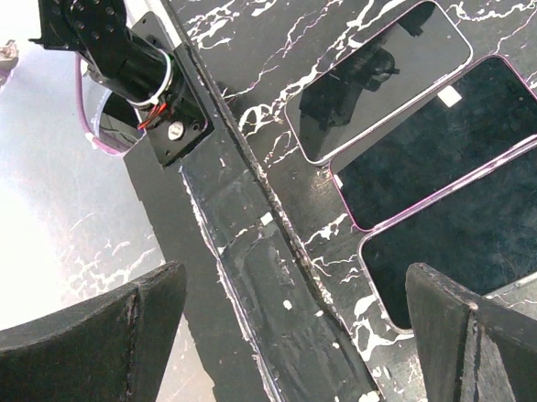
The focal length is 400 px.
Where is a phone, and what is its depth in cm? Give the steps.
Location: (529, 217)
Edge pixels: (464, 186), (511, 284)
Size in pixels = sqrt((511 - 464)^2 + (284 - 186)^2) = 109 px
Physical size: about 7.0 cm
Depth = focal length * physical size / size in pixels = 400 * 7.0 / 109 = 25.7 cm
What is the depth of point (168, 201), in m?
0.395
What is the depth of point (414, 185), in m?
0.283
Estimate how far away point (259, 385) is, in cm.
31.2
